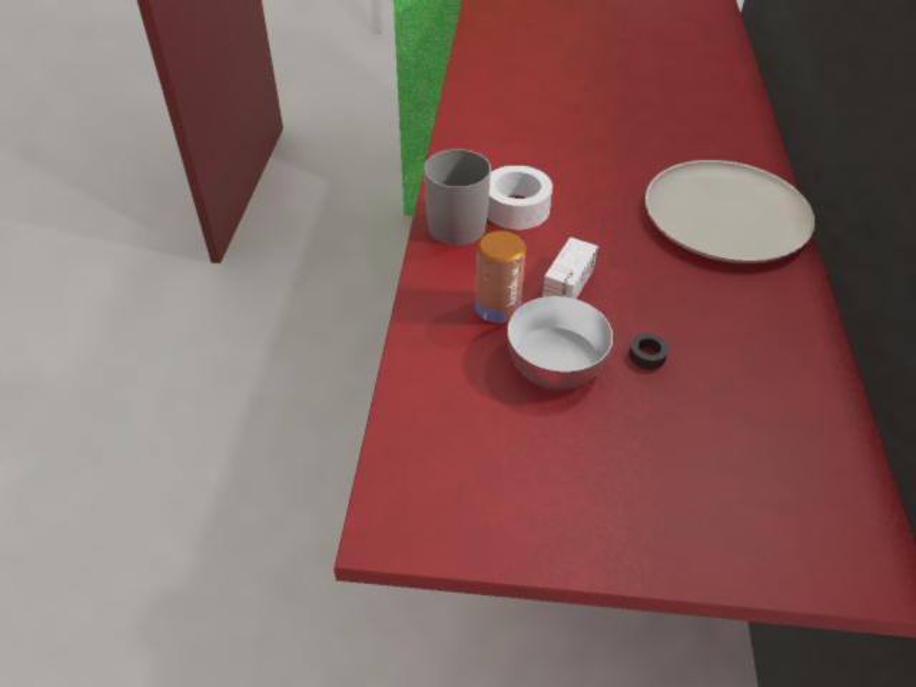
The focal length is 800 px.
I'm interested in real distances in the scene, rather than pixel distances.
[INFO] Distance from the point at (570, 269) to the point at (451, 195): 21.1 cm
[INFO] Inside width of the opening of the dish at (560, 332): 13.7 cm
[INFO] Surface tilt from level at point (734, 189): 0 deg
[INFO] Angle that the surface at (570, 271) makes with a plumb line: 89 deg
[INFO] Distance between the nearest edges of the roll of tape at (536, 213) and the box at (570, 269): 9.6 cm
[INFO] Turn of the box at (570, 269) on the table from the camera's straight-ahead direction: 27 deg
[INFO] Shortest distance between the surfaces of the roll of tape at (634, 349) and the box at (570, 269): 11.0 cm
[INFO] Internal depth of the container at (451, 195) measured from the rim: 11.0 cm
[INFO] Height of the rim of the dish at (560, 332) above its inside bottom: 4.9 cm
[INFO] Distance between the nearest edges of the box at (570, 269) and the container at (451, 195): 14.1 cm
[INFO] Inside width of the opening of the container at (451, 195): 9.8 cm
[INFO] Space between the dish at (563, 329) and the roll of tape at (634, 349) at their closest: 3.7 cm
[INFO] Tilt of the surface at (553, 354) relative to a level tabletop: 0 deg
